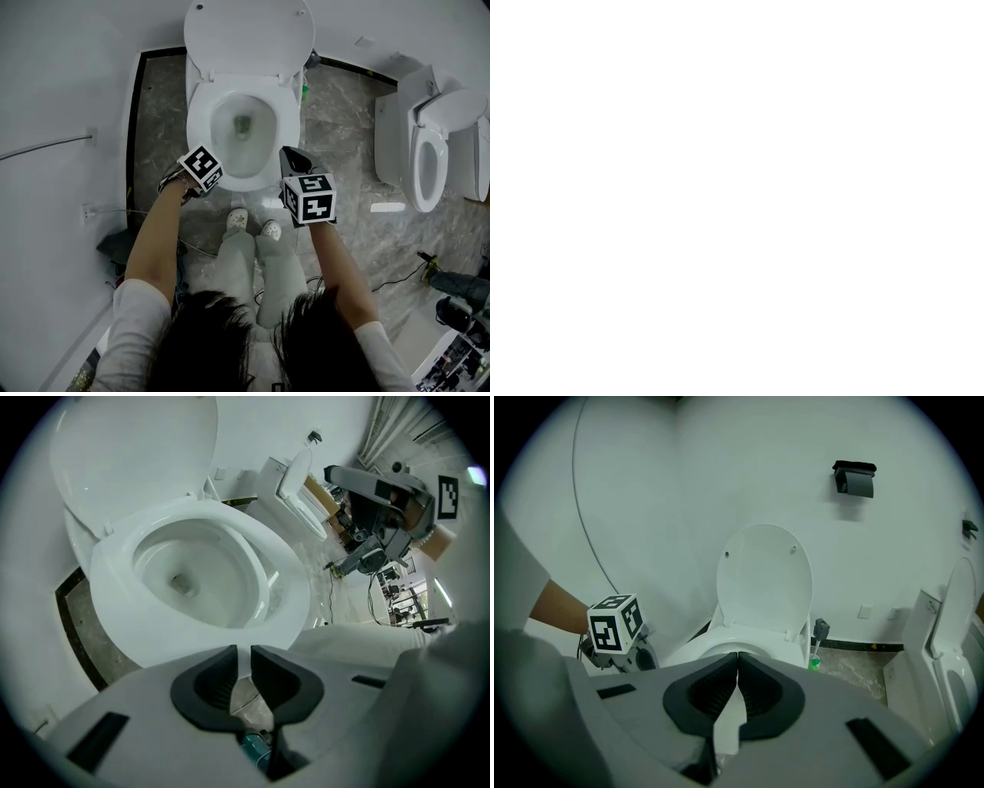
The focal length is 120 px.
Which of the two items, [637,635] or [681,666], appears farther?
[637,635]

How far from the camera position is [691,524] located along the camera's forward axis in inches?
32.08

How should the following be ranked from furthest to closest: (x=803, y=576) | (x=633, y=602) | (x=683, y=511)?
(x=683, y=511) > (x=803, y=576) > (x=633, y=602)

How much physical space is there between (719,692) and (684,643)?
1.009 meters

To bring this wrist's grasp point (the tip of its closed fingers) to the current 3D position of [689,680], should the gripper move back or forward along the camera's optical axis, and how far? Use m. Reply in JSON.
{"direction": "back", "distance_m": 0.051}

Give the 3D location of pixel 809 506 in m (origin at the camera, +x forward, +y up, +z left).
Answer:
(0.442, 0.446, -0.360)

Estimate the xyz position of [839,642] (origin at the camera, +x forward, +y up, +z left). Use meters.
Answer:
(0.648, -0.350, -0.741)

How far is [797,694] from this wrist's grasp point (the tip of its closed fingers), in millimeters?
73

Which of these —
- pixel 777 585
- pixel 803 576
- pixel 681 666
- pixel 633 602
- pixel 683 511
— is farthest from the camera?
pixel 683 511

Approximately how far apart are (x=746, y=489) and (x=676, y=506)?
22.32 inches

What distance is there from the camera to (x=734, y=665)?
0.098m

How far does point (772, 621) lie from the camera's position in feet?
1.356

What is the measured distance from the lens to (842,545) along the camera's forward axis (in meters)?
0.446

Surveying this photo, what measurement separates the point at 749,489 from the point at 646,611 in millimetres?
983

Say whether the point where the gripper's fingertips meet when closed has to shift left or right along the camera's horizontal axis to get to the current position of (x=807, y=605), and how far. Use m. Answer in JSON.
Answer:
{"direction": "right", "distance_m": 0.222}

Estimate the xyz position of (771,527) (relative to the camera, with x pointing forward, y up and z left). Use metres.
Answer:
(0.339, 0.219, -0.109)

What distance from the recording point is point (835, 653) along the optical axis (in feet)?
2.128

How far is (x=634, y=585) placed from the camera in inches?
21.88

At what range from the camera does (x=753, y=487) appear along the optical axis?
51.7 cm

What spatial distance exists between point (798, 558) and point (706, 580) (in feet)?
2.694

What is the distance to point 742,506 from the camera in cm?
59.4

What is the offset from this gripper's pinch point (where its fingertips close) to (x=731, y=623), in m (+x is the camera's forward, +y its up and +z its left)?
(0.389, -0.076, 0.022)

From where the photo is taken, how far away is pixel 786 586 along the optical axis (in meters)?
0.360

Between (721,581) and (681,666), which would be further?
(721,581)

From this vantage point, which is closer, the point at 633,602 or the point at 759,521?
the point at 633,602

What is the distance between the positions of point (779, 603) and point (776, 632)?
11.6 cm

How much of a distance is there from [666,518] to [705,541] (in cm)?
34.6
